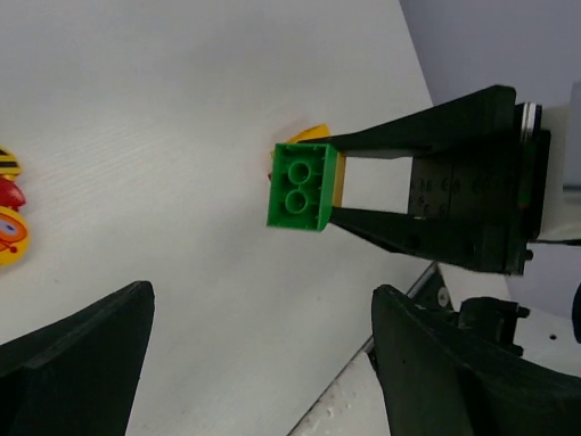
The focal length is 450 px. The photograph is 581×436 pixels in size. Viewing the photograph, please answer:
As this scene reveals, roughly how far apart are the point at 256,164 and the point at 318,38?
189 mm

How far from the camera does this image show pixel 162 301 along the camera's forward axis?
0.37 meters

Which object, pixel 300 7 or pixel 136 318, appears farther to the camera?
pixel 300 7

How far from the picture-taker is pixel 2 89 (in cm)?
30.5

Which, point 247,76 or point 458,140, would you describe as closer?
point 458,140

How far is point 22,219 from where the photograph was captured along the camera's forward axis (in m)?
0.28

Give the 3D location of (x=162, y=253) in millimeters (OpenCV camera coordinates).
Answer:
(-109, 30, 375)

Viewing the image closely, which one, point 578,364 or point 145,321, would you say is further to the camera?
point 578,364

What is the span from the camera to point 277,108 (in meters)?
0.48

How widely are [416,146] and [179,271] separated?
0.24 meters

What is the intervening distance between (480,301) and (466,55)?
1.257 feet

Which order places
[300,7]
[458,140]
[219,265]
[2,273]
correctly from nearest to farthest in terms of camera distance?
[458,140] → [2,273] → [219,265] → [300,7]

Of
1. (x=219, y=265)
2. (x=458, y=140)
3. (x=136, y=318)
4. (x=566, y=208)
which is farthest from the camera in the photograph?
(x=219, y=265)

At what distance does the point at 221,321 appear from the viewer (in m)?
0.41

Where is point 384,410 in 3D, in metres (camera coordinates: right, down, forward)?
(0.120, 0.245, 0.556)

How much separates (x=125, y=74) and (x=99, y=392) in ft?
1.06

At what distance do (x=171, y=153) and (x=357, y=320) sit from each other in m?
0.30

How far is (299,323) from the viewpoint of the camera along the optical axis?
474 millimetres

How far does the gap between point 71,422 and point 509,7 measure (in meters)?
0.72

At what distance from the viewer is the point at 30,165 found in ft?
1.02

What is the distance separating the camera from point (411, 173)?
0.950 feet

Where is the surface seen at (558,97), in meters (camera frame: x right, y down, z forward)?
(0.375, -0.168, 0.639)

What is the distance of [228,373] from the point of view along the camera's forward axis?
408mm
